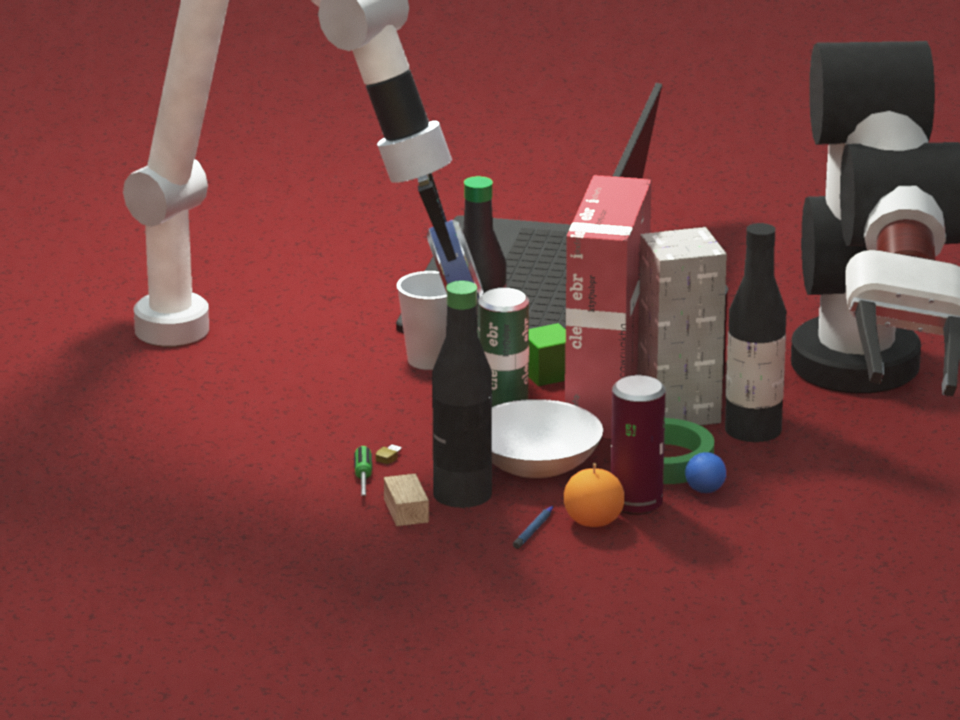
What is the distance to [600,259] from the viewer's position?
340.3 centimetres

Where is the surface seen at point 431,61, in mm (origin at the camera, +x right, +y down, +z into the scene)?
(-66, -404, 4493)

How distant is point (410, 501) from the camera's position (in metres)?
3.314

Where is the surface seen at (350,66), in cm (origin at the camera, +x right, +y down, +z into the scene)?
(-17.4, -39.5, 447.6)

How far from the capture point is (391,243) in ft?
12.949

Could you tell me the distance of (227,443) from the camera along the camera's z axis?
3.482 m

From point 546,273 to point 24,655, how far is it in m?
0.972

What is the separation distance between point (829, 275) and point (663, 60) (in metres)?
1.014

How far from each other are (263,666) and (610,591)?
0.354m

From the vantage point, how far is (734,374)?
346.1cm

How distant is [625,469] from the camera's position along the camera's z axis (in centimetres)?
331.7

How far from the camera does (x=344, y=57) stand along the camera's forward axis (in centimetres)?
450.7

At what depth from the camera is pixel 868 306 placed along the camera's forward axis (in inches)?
130.50

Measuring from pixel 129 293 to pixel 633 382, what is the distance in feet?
2.501

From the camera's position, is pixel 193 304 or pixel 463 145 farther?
pixel 463 145

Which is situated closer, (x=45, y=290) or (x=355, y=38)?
(x=355, y=38)
